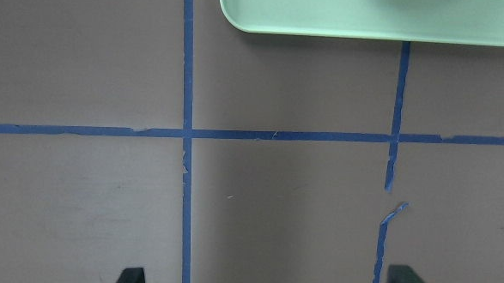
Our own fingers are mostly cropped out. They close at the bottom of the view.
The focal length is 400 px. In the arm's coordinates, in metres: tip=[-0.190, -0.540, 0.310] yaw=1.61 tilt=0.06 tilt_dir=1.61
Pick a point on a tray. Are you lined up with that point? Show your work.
Tray: pixel (458, 8)
Where the gripper would land: (236, 157)
Offset right in the picture ≈ 0.245 m
Offset up in the picture ≈ 0.158 m
Picture right, in the arm's axes = (cos(yaw), sin(yaw)) = (cos(1.61), sin(1.61)) = (-0.039, 0.999)
Picture up, in the arm's axes = (-sin(yaw), cos(yaw)) = (-0.999, -0.039)
Move = offset right × picture right + offset up × picture up = 0.245 × (-0.039, 0.999) + 0.158 × (-0.999, -0.039) = (-0.167, 0.239) m
New position = tip + move = (-0.190, -0.540) + (-0.167, 0.239) = (-0.357, -0.301) m
Length of the move = √((-0.167)² + 0.239²) = 0.292 m
Lined up (within 0.02 m)? 0.292 ≥ 0.02, so no
